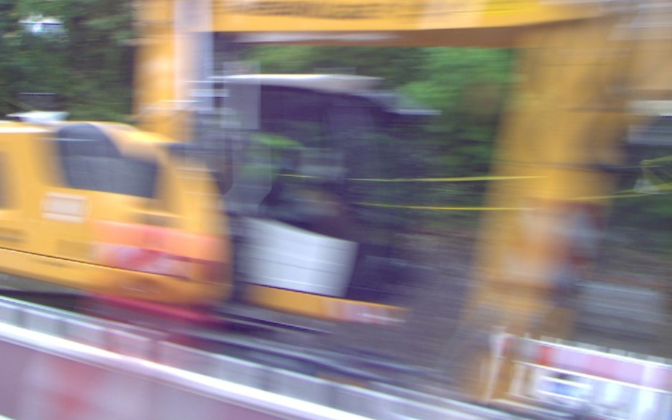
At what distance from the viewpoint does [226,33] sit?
204 inches

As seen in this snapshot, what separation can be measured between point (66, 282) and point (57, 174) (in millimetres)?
1229

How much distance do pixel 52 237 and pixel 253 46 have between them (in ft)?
6.97

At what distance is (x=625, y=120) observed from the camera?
3.87 metres

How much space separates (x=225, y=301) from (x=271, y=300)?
1.31 ft

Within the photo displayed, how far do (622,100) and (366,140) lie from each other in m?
2.21

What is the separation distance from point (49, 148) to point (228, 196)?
131 centimetres

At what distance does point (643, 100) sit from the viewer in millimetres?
3803

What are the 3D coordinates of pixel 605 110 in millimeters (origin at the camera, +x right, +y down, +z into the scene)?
(1401, -497, 3806)

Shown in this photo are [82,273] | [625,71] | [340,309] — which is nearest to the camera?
[625,71]

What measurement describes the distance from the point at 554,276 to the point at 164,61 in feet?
11.7

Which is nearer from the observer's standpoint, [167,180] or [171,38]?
[167,180]

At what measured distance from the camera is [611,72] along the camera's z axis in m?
3.96

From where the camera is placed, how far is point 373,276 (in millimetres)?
6246

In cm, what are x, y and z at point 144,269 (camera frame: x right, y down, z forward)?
(-124, 38, 462)

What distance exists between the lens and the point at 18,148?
17.3 ft

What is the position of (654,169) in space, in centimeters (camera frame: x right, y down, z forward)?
(163, -19, 373)

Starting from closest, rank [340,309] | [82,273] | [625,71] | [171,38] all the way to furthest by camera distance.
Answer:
[625,71] < [82,273] < [340,309] < [171,38]

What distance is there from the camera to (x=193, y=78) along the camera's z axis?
5425 mm

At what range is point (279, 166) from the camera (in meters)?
6.59

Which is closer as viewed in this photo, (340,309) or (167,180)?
(167,180)

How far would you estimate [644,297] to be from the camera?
12.1 feet

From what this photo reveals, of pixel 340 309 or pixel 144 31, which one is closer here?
pixel 340 309
